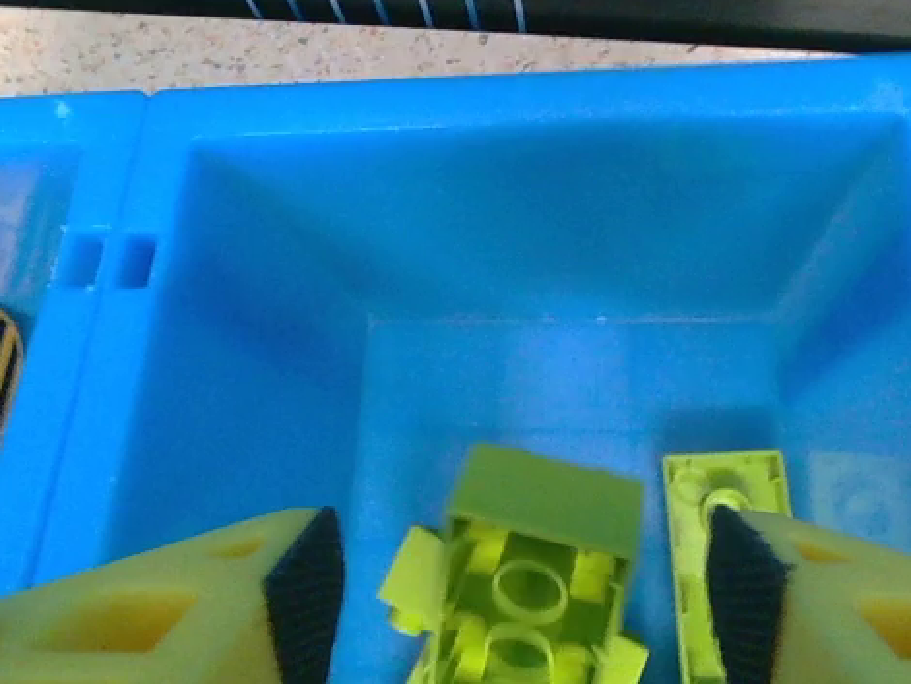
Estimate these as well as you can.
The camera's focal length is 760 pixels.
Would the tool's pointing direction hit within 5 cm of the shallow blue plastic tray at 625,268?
yes

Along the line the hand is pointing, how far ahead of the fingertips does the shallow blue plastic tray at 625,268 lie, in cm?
Around 10.6 cm forward.

